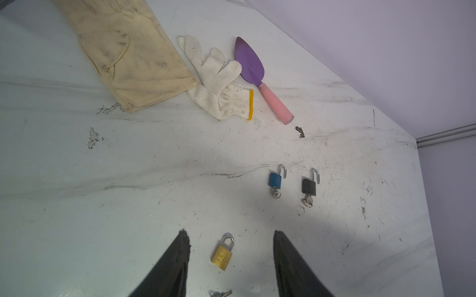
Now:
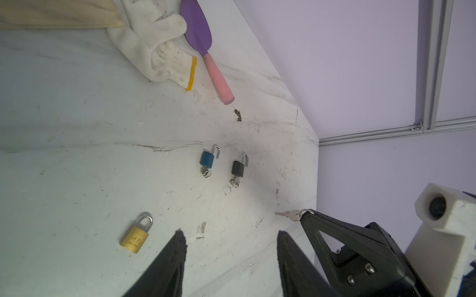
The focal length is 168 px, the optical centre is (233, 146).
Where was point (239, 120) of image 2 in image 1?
[302, 136]
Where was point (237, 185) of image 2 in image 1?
[311, 205]
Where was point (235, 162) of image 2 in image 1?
[304, 180]
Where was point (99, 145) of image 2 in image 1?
[190, 178]
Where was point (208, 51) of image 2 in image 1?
[262, 81]
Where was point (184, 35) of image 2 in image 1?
[240, 75]
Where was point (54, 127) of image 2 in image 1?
[163, 168]
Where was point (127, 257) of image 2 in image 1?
[217, 273]
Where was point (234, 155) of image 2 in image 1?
[302, 173]
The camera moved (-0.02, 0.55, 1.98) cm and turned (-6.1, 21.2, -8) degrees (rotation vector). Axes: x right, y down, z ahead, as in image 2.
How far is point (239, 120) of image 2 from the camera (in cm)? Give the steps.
Same point in image 1: (302, 136)
Lens distortion: small
Corrected for the turn = (302, 136) rotated by (6.1, -21.2, 8) degrees = (239, 124)
Parallax in y = 124 - 120 = 4 px, too small to triangulate
Depth by eye ≈ 41.3 cm
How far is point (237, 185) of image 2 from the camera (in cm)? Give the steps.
Same point in image 1: (311, 205)
Lens distortion: small
Corrected for the turn = (311, 205) rotated by (6.1, -21.2, 8) degrees = (236, 186)
Parallax in x = 236 - 237 = -1 px, too small to triangulate
Depth by eye ≈ 38.1 cm
